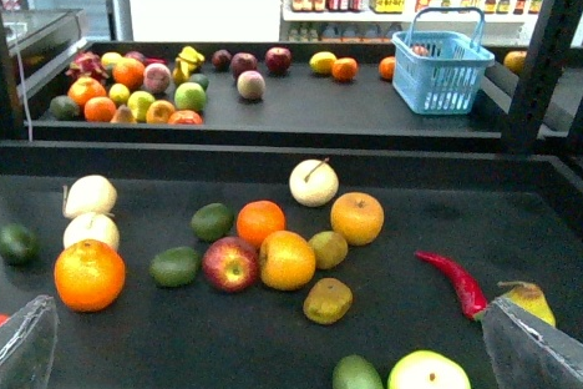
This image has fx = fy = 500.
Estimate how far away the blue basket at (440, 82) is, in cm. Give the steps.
Physical span ≈ 28.2 cm
Edges: (396, 61), (493, 61)
Apparent span = 493 - 396 = 97 px
Distance = focal length × physical span / apparent span = 500 × 28.2 / 97 = 145.4 cm
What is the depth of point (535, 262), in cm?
81.1
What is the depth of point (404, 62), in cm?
158.2
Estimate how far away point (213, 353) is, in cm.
64.6
